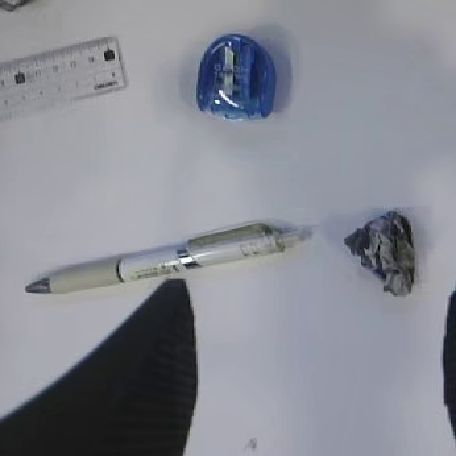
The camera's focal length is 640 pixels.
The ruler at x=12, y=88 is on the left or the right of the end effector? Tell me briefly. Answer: Left.
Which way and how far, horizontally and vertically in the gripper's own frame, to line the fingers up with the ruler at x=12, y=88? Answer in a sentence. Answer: Go 0.157 meters left and 0.036 meters down.
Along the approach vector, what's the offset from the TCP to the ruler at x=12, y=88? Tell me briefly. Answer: Estimated 0.236 meters.
